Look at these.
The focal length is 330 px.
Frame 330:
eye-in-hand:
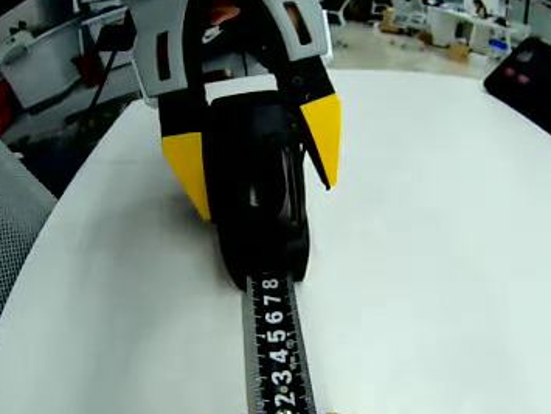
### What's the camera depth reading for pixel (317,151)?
0.166 metres

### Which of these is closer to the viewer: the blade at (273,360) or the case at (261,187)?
The blade

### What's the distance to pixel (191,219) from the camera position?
0.223 metres

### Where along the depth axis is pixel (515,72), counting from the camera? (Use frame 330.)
0.375 metres

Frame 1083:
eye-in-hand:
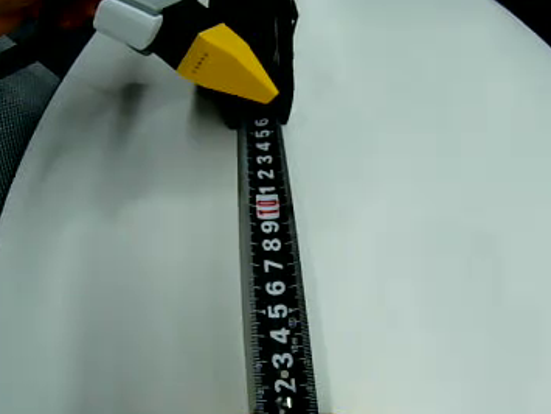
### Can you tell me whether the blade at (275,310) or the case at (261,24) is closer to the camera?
The blade

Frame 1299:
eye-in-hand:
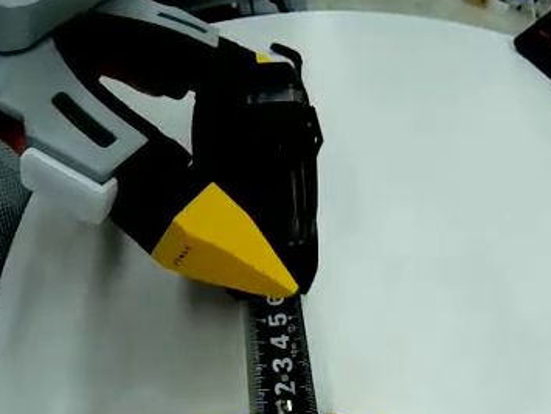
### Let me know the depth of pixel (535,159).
0.196 metres

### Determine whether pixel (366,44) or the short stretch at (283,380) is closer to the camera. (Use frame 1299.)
The short stretch at (283,380)

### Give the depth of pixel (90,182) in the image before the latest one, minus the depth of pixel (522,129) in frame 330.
-0.130 metres

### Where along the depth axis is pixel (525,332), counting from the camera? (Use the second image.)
0.121 metres

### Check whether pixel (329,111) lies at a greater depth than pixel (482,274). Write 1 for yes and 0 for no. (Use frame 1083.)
1

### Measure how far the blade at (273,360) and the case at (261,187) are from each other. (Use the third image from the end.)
0.077 metres

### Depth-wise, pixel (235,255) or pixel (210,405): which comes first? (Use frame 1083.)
Pixel (210,405)

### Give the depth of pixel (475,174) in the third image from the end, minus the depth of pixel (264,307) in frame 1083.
0.118 metres

